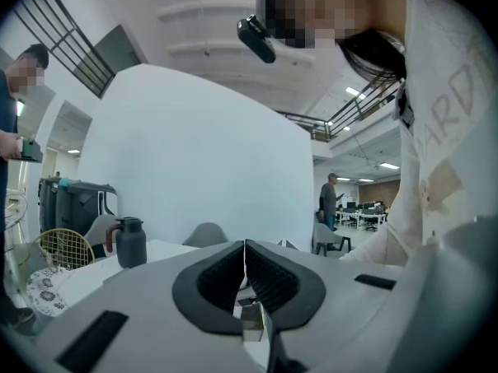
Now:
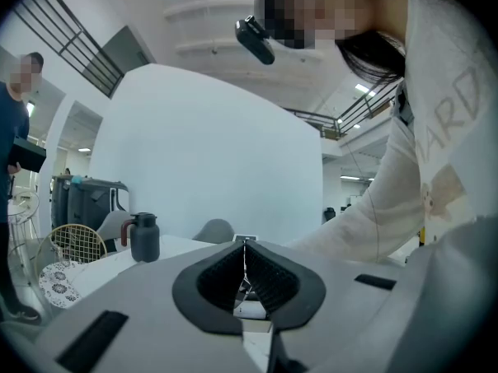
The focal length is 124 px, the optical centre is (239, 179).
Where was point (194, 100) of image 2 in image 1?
[184, 102]
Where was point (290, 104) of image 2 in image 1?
[281, 107]
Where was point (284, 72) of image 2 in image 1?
[276, 74]
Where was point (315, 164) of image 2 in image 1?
[305, 166]
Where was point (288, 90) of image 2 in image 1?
[280, 93]
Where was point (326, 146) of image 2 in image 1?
[316, 148]
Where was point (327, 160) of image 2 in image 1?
[318, 161]
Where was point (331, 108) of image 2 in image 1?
[322, 110]
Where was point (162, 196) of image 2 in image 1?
[151, 199]
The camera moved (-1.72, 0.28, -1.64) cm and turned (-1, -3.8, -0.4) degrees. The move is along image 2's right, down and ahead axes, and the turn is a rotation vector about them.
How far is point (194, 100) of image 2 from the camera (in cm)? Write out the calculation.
In image 1: (184, 102)
Lens distortion: too large to triangulate
Depth by eye ~ 150.4 cm
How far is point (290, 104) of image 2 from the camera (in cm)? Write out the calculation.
In image 1: (281, 107)
Lens distortion: too large to triangulate
Depth by eye ~ 449.4 cm
